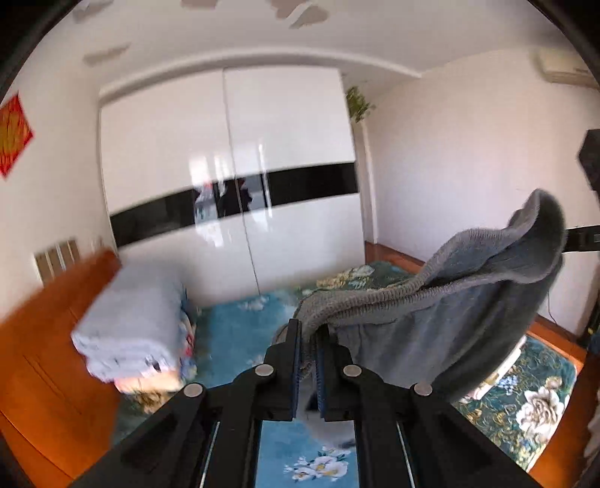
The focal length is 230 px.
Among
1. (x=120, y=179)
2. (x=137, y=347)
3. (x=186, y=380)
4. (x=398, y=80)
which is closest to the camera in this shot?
(x=137, y=347)

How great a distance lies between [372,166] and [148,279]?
8.731 ft

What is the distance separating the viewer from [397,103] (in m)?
1.936

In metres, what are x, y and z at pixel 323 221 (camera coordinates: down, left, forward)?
(-0.352, -0.173, 1.951)

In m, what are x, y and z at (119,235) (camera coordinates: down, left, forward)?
(-0.207, 1.439, 1.374)

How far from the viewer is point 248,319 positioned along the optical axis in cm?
134.8

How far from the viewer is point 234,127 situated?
1.520m

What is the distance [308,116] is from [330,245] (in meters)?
1.149

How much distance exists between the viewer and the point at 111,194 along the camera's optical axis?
1302 mm

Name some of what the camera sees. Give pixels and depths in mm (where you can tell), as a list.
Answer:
- blue floral bedspread (240, 327): 1280 mm
- grey knitted garment (469, 300)
- white wardrobe (233, 180): 1645 mm

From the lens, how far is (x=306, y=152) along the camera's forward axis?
5.734ft

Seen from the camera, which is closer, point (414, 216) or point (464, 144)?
point (464, 144)

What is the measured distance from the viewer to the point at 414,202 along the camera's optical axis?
227.4 cm

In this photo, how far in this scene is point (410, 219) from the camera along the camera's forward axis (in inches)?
94.00

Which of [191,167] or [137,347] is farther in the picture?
[191,167]

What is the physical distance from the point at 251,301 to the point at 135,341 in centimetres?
90.6

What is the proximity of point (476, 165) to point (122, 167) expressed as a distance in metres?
2.985

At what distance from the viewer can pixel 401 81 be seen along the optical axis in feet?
5.694
